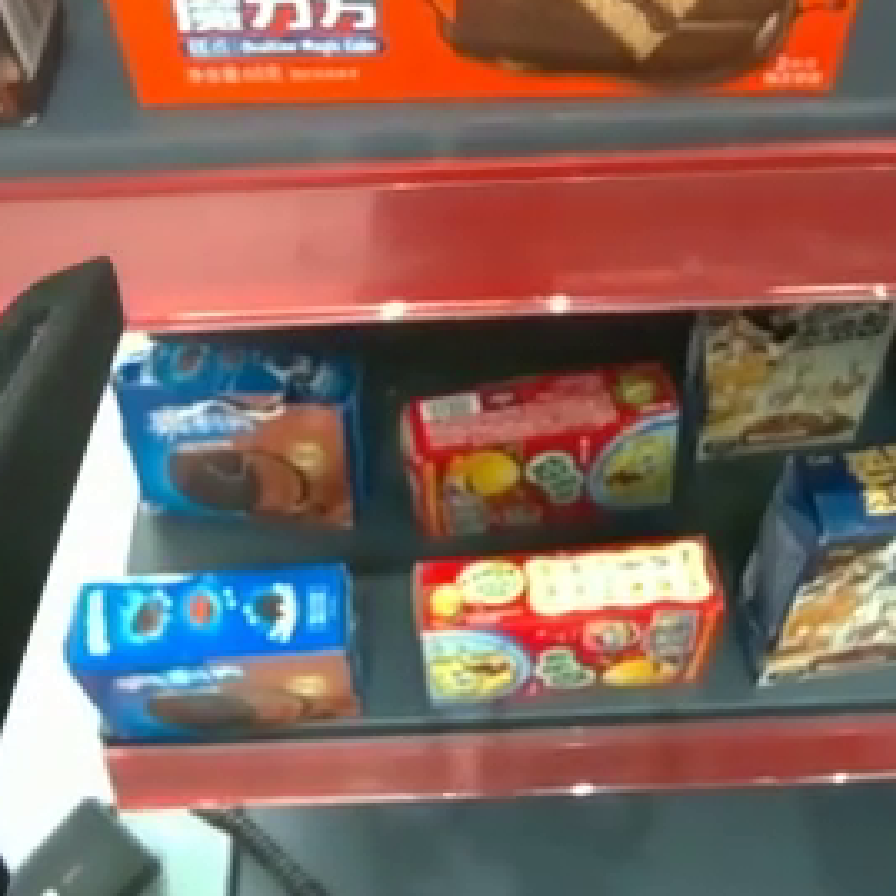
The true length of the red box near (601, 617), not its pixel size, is 15.0cm.
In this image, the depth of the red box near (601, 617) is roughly 54.2cm.
